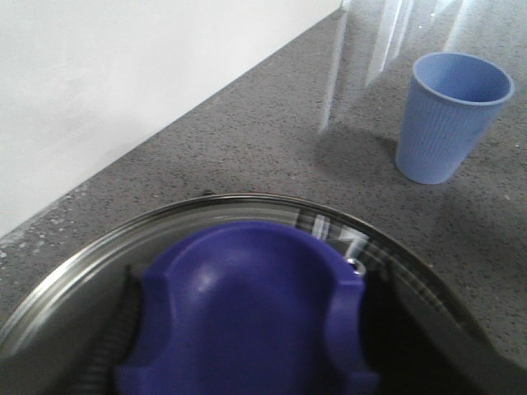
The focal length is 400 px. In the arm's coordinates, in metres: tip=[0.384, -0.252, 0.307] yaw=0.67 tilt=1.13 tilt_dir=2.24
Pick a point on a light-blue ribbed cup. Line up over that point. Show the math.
Light-blue ribbed cup: at (458, 92)
Spot straight below the gripper: (262, 296)
Offset right in the picture ≈ 0.184 m
Offset up in the picture ≈ 0.269 m
Picture right, in the arm's axes = (cos(yaw), sin(yaw)) = (cos(0.67), sin(0.67)) = (0.784, 0.621)
Picture up, in the arm's axes = (-sin(yaw), cos(yaw)) = (-0.621, 0.784)
Move = offset right × picture right + offset up × picture up = 0.184 × (0.784, 0.621) + 0.269 × (-0.621, 0.784) = (-0.023, 0.325) m
New position = tip + move = (0.384, -0.252) + (-0.023, 0.325) = (0.361, 0.073) m
Length of the move = √((-0.023)² + 0.325²) = 0.326 m
Already lined up (within 0.02 m)? 0.326 ≥ 0.02, so no
